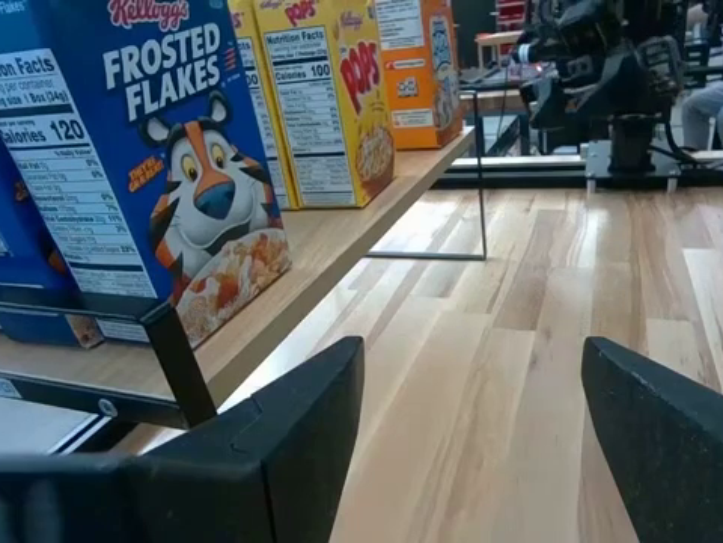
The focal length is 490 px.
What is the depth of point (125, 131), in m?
0.15
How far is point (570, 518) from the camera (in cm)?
26.1
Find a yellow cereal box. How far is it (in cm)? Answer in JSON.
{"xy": [320, 32], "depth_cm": 25.1}
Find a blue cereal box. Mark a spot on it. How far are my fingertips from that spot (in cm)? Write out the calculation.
Where the fingertips would meet: pixel (480, 361), depth ≈ 11.0 cm
Blue cereal box: pixel (109, 76), depth ≈ 14.0 cm
Forward = object depth − fingertip depth = 14.0 − 11.0 = 3.0 cm
Right of the fingertips ≈ -10.5 cm
Down from the fingertips ≈ -7.7 cm
Total distance = √(forward² + right² + down²) = √(3.0² + (-10.5)² + (-7.7)²) = 13.4 cm
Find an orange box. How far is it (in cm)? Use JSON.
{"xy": [417, 35], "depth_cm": 37.0}
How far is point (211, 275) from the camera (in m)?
0.18
